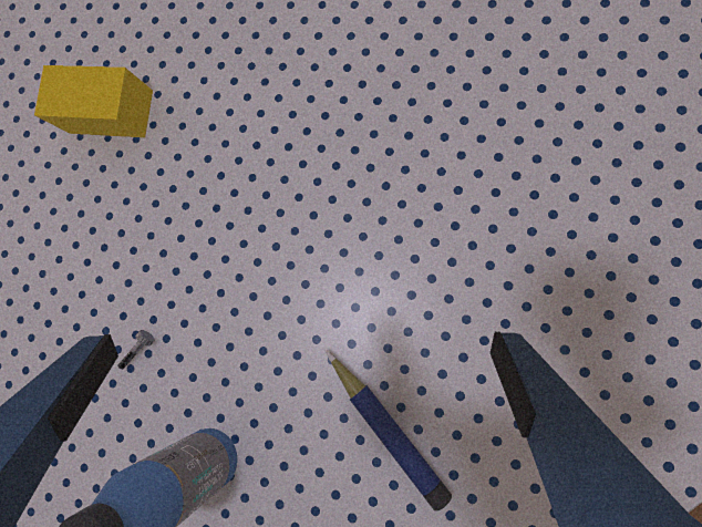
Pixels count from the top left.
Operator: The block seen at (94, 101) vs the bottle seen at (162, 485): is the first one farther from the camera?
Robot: yes
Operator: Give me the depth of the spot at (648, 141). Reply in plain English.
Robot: It's 33.1 centimetres away.
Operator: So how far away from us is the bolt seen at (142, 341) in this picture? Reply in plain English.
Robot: Somewhere near 36.2 centimetres.
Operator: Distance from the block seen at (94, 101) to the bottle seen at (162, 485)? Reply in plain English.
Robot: 29.8 centimetres
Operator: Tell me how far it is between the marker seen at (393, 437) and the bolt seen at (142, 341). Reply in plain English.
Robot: Around 21.2 centimetres.
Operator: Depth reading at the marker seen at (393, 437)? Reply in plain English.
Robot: Roughly 32.0 centimetres.
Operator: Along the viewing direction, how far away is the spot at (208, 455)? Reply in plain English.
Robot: Estimated at 31.6 centimetres.
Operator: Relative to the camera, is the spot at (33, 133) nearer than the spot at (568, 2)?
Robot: no
